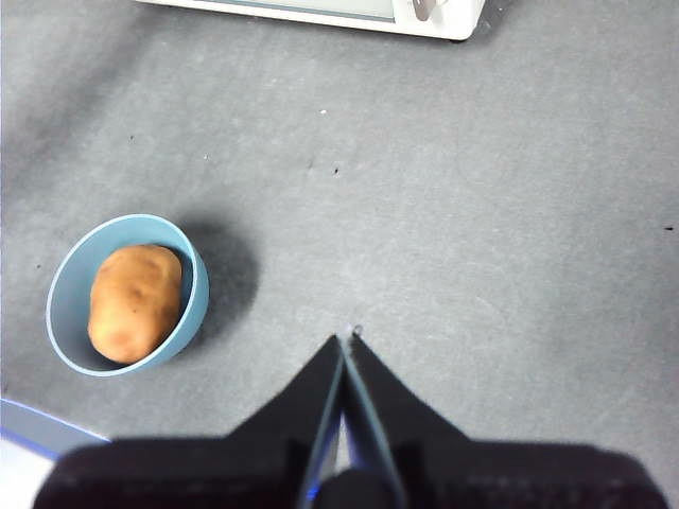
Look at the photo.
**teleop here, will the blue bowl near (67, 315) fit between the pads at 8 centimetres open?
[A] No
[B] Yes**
A

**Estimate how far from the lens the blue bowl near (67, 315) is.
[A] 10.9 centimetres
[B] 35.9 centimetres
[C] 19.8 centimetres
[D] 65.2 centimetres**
B

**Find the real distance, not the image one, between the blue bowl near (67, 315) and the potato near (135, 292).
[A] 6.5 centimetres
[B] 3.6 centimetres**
A

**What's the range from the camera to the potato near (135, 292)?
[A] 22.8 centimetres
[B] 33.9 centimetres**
B

